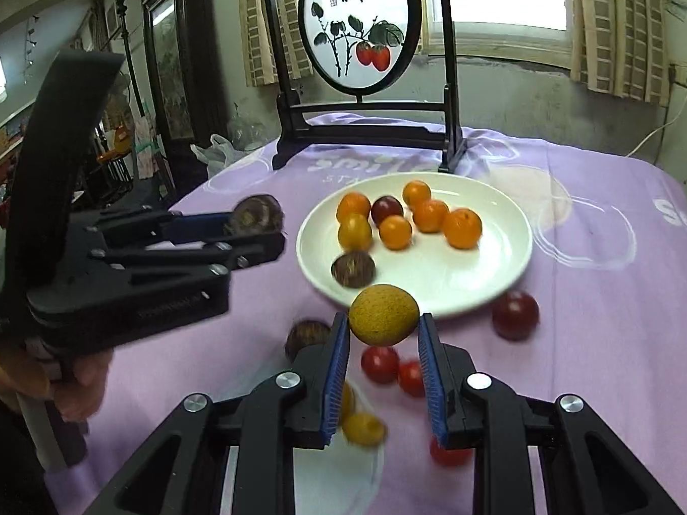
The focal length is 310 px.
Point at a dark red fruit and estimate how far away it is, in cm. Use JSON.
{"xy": [515, 310], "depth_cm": 23.3}
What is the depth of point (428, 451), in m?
0.182
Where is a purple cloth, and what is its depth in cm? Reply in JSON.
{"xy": [641, 331], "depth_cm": 21.1}
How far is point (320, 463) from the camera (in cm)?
17.9
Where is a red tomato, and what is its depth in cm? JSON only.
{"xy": [378, 361], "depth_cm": 22.3}
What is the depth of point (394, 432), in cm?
19.6
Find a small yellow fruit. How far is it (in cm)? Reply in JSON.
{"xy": [383, 313], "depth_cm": 11.4}
